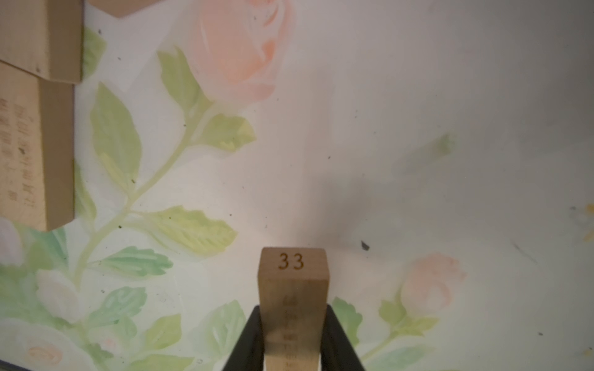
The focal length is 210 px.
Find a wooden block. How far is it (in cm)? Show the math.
Pixel: (294, 275)
Opposite edges: (260, 309), (325, 309)
Span in the image = 325 - 260 = 65 px
True span: about 2.8 cm
Depth = focal length * true span / span in the image = 210 * 2.8 / 65 = 9.0 cm
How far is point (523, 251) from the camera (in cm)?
12.1
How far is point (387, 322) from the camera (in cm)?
14.5
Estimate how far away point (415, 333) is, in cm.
14.7
